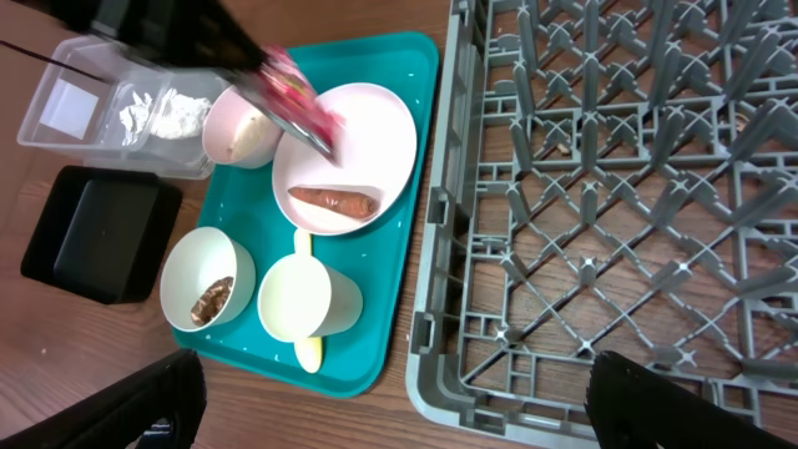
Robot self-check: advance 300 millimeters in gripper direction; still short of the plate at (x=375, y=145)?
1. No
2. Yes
2
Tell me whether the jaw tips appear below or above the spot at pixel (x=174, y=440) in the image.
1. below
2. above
2
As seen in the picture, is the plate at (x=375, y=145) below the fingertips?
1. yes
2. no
2
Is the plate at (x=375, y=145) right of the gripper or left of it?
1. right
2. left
2
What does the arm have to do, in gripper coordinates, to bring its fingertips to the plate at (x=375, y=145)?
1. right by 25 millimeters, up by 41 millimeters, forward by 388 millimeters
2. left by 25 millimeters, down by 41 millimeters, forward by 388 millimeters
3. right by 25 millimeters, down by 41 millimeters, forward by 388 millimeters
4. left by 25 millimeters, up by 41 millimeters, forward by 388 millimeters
2
